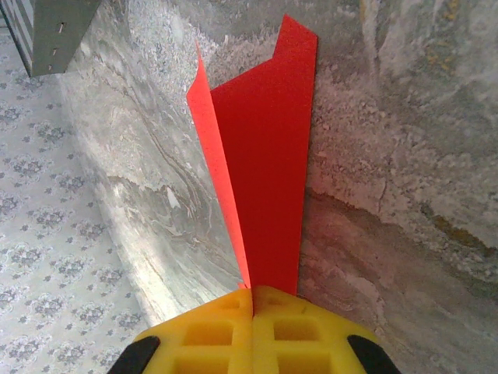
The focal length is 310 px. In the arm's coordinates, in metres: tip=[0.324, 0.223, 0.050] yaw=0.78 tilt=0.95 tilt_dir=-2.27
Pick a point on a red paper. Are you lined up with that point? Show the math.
Red paper: at (251, 121)
Spot straight below the gripper: (329, 255)
Error right in the picture ≈ -0.024 m
Error up in the picture ≈ 0.048 m
Picture right, in the arm's axes = (cos(yaw), sin(yaw)) = (cos(0.78), sin(0.78)) = (0.711, 0.703)
Picture up, in the arm's axes = (-sin(yaw), cos(yaw)) = (-0.703, 0.711)
Move = error right × picture right + error up × picture up = -0.024 × (0.711, 0.703) + 0.048 × (-0.703, 0.711) = (-0.051, 0.017) m
New position = tip + move = (0.324, 0.223) + (-0.051, 0.017) = (0.273, 0.240) m
Distance to move = √((-0.051)² + 0.017²) = 0.054 m
Lined up (within 0.02 m)? 0.054 ≥ 0.02, so no
